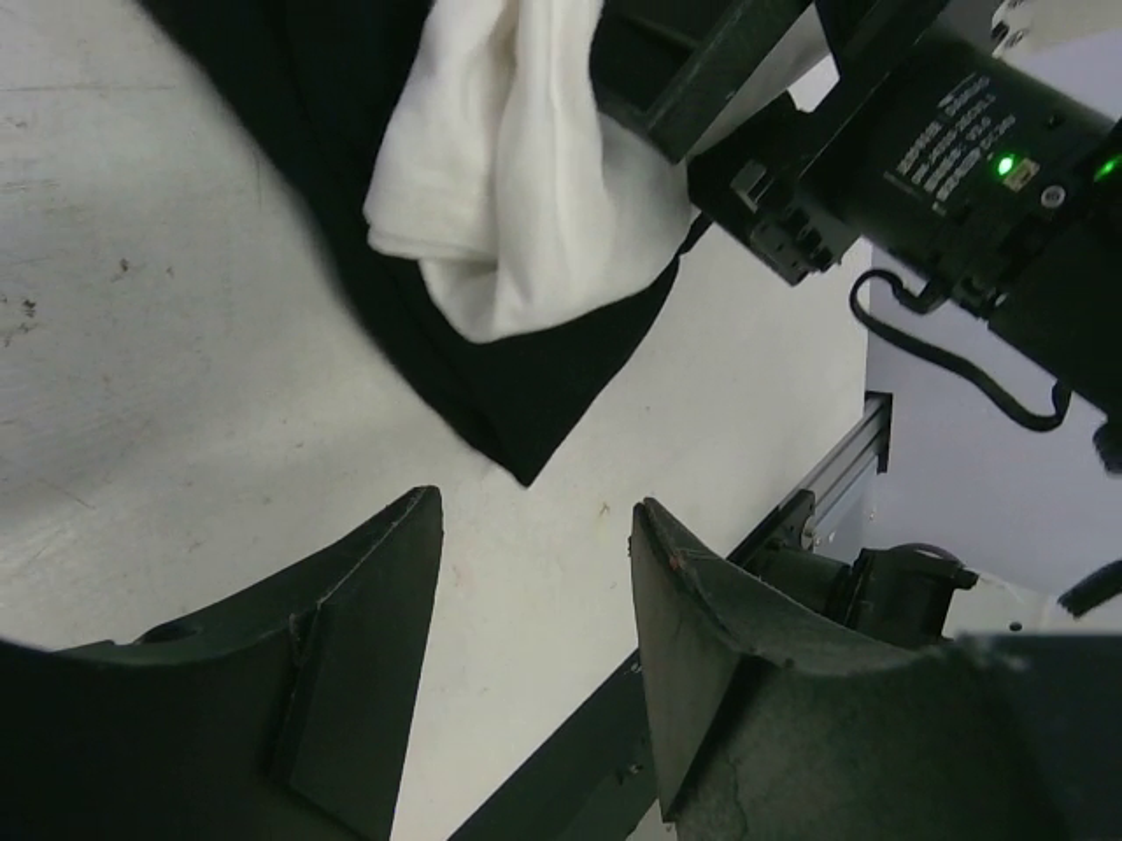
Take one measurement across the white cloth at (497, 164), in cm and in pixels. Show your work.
Actual size ≈ 7.0 cm
Endpoints: (370, 226), (601, 115)
Size in the image = √((601 − 370)² + (226 − 115)²) = 256 px
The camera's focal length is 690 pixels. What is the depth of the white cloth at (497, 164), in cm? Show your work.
Distance from the camera = focal length × actual size ÷ size in the image = 690 × 7.0 ÷ 256 = 18.9 cm
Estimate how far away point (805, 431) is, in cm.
57.1
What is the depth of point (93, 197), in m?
0.170
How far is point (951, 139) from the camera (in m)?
0.182
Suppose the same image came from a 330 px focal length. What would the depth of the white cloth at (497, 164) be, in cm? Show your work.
Distance from the camera = focal length × actual size ÷ size in the image = 330 × 7.0 ÷ 256 = 9.0 cm
